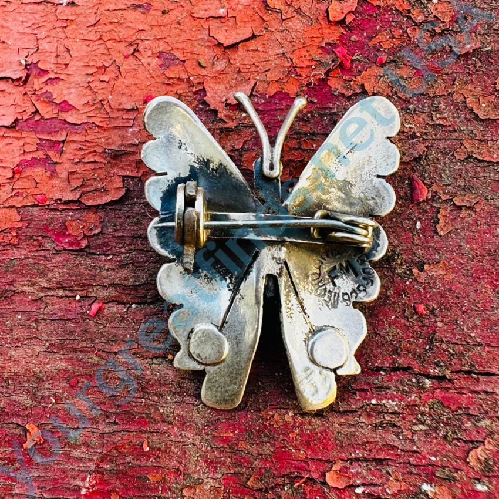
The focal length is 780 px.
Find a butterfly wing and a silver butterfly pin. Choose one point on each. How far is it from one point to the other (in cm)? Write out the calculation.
Butterfly wing: at (337, 263), depth ≈ 8.7 cm
Silver butterfly pin: at (269, 245), depth ≈ 8.7 cm
Gap across the image ≈ 0.8 cm
Depth gap = 8.7 - 8.7 = 0.0 cm
Straight-line distance = sqrt(gap across the image^2 + depth gap^2) = sqrt(0.8^2 + 0.0^2) = 0.8 cm
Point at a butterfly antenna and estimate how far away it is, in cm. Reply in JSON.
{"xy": [266, 148], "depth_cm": 8.7}
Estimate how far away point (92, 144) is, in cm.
9.2
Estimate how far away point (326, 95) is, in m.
0.093
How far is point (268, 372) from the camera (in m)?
0.088
